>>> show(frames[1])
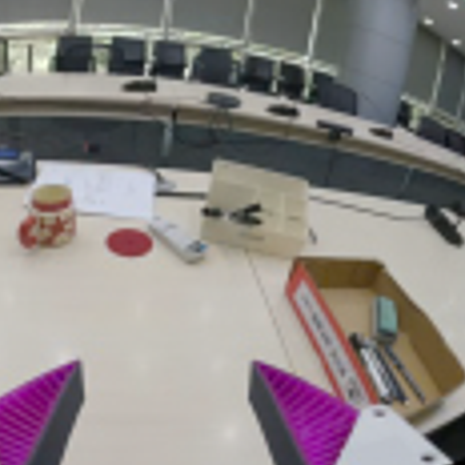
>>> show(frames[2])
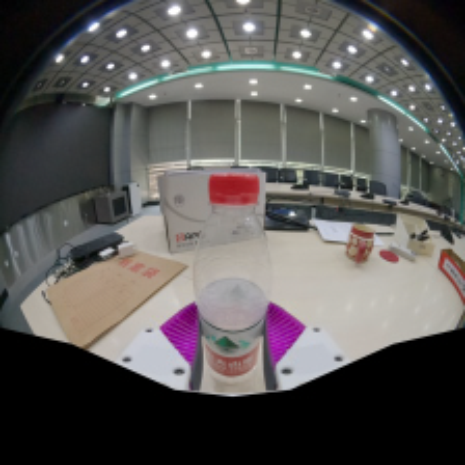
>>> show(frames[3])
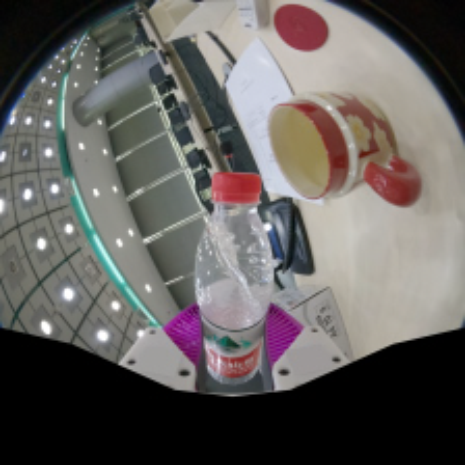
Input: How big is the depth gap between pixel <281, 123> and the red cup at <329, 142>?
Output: 0.030 m
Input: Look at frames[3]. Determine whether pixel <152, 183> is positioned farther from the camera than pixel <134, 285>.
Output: yep
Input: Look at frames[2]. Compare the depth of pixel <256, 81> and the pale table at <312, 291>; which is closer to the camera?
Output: the pale table at <312, 291>
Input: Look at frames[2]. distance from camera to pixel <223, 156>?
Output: 4.825 m
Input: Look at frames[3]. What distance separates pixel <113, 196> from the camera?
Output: 3.773 m
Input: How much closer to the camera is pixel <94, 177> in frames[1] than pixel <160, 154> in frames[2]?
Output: 3.793 m
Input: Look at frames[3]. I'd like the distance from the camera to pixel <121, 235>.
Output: 3.597 m
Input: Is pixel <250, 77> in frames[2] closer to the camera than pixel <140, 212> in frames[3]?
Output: yep
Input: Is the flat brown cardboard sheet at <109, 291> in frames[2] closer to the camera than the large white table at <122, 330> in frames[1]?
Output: yep
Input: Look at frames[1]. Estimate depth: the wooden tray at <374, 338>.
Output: 0.573 m
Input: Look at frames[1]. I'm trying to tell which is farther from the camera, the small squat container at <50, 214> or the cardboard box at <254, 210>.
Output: the cardboard box
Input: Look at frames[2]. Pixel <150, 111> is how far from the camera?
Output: 4.060 m
